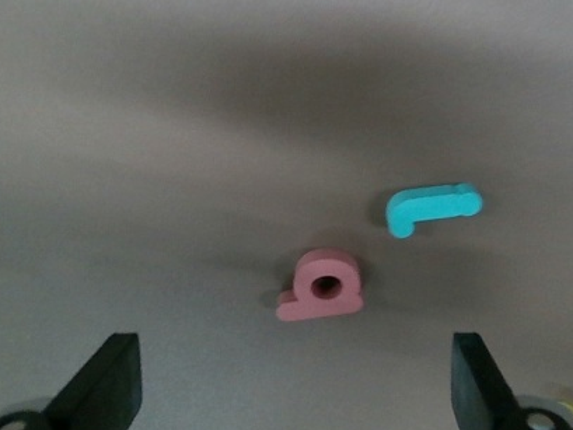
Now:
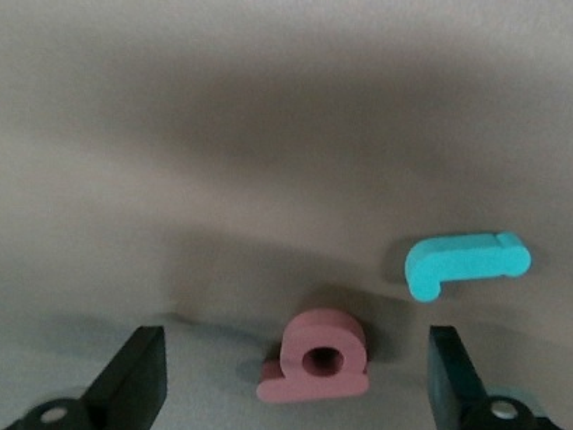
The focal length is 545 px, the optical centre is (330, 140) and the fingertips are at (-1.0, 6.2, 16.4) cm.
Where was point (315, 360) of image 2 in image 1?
[320, 286]
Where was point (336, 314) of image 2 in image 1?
[335, 251]
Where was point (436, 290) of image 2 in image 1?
[410, 229]
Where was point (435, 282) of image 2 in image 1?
[408, 222]
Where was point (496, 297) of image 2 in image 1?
[457, 233]
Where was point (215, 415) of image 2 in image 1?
[244, 333]
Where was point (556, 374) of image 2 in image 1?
[508, 291]
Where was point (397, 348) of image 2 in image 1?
[382, 272]
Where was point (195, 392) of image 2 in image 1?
[227, 316]
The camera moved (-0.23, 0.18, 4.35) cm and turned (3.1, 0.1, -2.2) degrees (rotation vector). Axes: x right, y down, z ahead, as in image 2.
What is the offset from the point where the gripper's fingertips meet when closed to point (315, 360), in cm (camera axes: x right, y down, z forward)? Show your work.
Same point in image 1: (320, 286)
Lens distortion: small
With the camera's turn undone = (320, 286) rotated by (-3.1, -0.1, 2.2) degrees = (313, 318)
Parallax in y = 318 - 360 = -42 px
Pixels from centre = 318 - 140 = 178 px
Depth = (focal length * move down - pixels from centre * move ahead) / parallax = (545 * 0.18 - 178 * 4.35) / (-42) = (98.1 - 774.3) / (-42) = -676.2 / (-42) = 16.1 cm
Right of the camera = (x - centre x) * depth / focal length = (315 - 330) * 16.1 / 545 = -0.4 cm
Down from the camera = (y - centre y) * depth / focal length = (360 - 140) * 16.1 / 545 = 6.5 cm
Offset = (right, down, depth) - fingertips = (-0.4, 6.5, 16.1) - (-1.0, 6.2, 16.4) = (0.6, 0.3, -0.3) cm
Between the fingers? yes
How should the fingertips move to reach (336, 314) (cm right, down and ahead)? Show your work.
Same point in image 1: (335, 251)
Lens distortion: small
With the camera's turn undone = (335, 251) rotated by (-3.1, -0.1, 2.2) degrees = (329, 282)
Parallax in y = 282 - 314 = -32 px
Pixels from centre = 282 - 140 = 142 px
Depth = (focal length * move down - pixels from centre * move ahead) / parallax = (545 * 0.18 - 142 * 4.35) / (-32) = (98.1 - 617.7) / (-32) = -519.6 / (-32) = 16.2 cm
Right of the camera = (x - centre x) * depth / focal length = (336 - 330) * 16.2 / 545 = 0.2 cm
Down from the camera = (y - centre y) * depth / focal length = (314 - 140) * 16.2 / 545 = 5.2 cm
Offset = (right, down, depth) - fingertips = (0.2, 5.2, 16.2) - (-1.0, 6.2, 16.4) = (1.2, -1.0, -0.2) cm
Between the fingers? maybe
